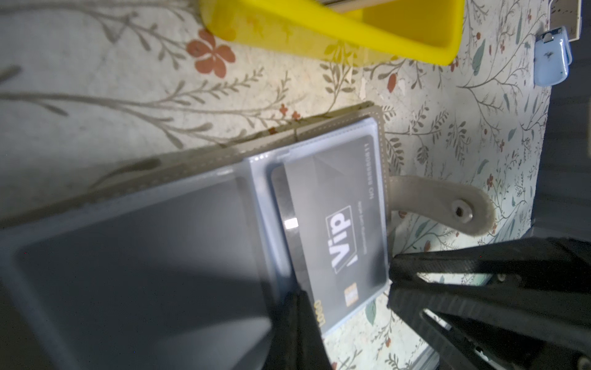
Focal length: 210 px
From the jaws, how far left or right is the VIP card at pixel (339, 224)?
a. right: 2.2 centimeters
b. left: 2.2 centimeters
a
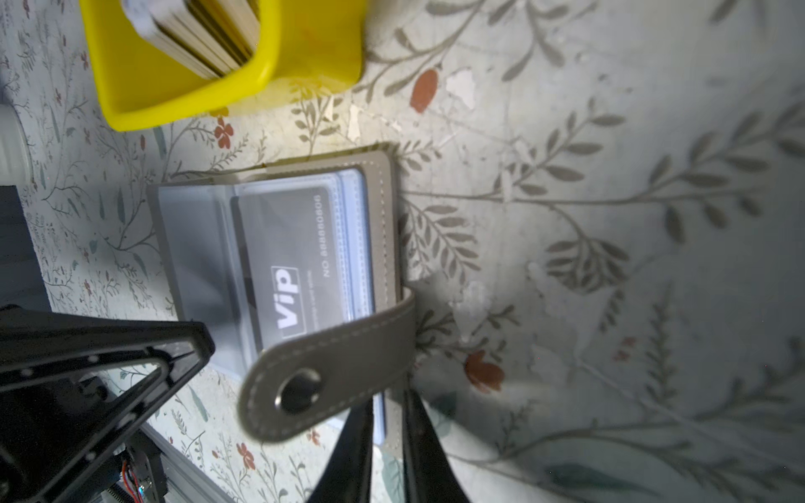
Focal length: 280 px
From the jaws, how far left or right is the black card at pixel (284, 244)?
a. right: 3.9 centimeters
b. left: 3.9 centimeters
b
